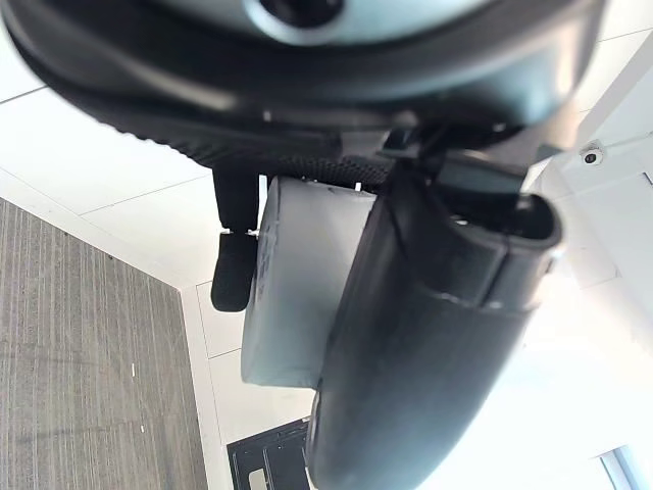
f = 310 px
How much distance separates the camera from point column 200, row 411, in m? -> 1.57
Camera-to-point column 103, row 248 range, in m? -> 1.25
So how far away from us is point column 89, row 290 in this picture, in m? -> 1.15
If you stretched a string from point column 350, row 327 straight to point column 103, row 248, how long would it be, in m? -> 1.52
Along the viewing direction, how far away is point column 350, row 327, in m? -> 0.06
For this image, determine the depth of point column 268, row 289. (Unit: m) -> 0.08
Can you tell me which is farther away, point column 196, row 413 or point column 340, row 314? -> point column 196, row 413
